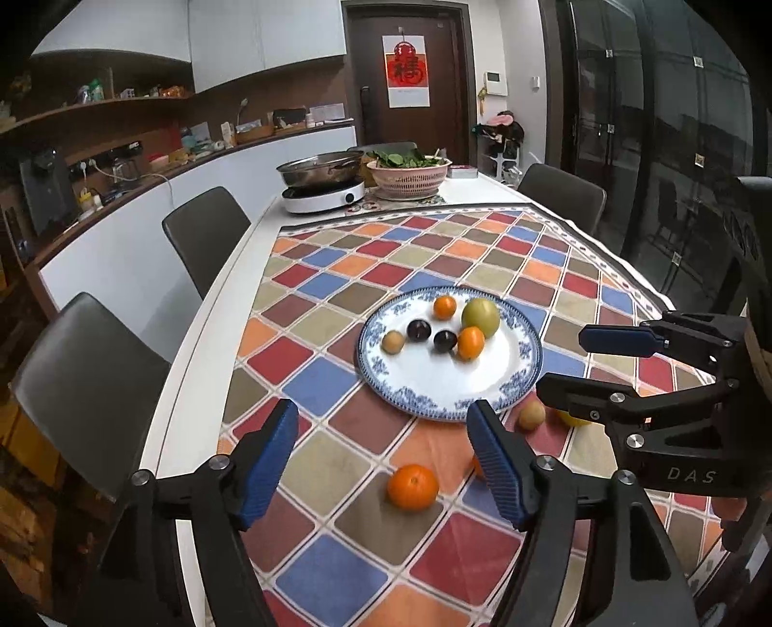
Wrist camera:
1. 1.3 inches of clearance, enough for the green fruit at (x=481, y=312)?
no
2. Which sits in front relative to the camera, the pink woven basket at (x=398, y=181) or the green fruit at (x=481, y=312)?
I'd say the green fruit.
3. Tell me the distance from the viewpoint to the blue-and-white plate at (x=435, y=386).
11.9 inches or so.
